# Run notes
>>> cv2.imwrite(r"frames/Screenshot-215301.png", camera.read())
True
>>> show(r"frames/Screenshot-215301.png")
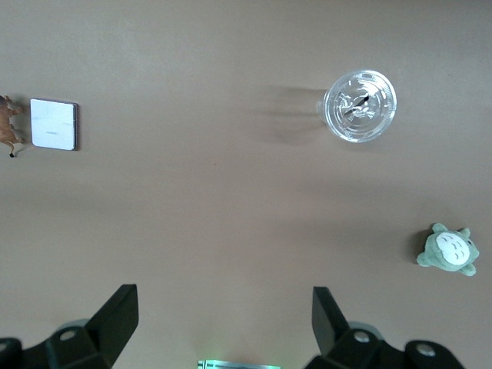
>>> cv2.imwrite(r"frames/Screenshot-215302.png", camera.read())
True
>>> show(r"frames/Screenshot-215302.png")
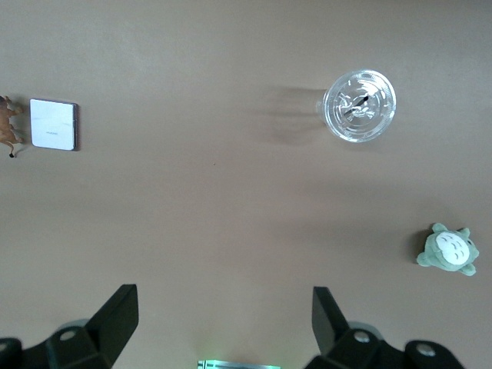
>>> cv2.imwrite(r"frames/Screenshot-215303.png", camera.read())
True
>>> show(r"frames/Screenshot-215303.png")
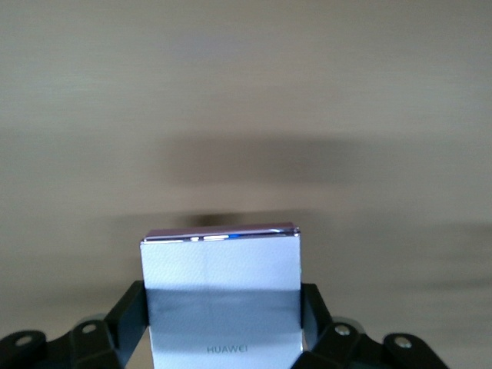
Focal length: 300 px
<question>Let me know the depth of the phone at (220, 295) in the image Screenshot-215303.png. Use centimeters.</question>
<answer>13.6 centimeters</answer>
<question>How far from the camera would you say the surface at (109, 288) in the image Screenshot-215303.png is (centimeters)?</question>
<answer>19.2 centimeters</answer>
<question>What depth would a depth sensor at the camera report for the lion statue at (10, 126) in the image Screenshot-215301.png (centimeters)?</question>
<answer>53.2 centimeters</answer>
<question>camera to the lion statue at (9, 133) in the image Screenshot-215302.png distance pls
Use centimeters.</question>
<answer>53.0 centimeters</answer>
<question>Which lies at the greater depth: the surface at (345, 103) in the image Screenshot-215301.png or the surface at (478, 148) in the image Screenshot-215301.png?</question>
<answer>The surface at (478, 148) in the image Screenshot-215301.png</answer>
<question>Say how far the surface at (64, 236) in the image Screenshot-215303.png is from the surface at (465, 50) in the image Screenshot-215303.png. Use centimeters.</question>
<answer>27.6 centimeters</answer>
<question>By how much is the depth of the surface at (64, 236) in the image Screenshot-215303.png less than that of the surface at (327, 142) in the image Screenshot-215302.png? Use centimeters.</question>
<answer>38.1 centimeters</answer>
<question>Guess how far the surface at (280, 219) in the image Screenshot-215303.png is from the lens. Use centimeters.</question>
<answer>19.5 centimeters</answer>
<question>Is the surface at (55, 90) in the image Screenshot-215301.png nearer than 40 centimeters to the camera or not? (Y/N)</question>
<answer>N</answer>
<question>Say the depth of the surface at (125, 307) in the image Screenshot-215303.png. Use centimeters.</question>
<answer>12.6 centimeters</answer>
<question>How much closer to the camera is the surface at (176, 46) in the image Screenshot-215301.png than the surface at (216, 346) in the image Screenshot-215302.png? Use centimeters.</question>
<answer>15.0 centimeters</answer>
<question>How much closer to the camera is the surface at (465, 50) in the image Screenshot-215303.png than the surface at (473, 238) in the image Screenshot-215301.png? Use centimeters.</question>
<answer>42.5 centimeters</answer>
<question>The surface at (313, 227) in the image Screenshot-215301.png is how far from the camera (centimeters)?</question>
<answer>60.4 centimeters</answer>
